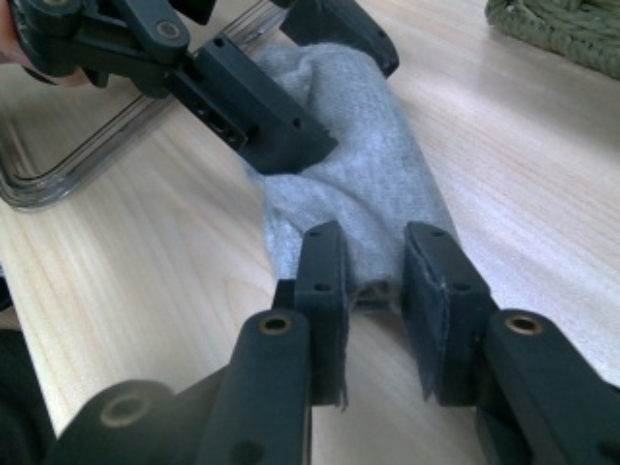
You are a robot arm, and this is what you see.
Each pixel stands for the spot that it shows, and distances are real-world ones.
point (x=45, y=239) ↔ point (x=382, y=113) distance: 0.153m.
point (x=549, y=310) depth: 0.102m.
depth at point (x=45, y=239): 0.181m.
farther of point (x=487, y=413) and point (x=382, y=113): Point (x=382, y=113).
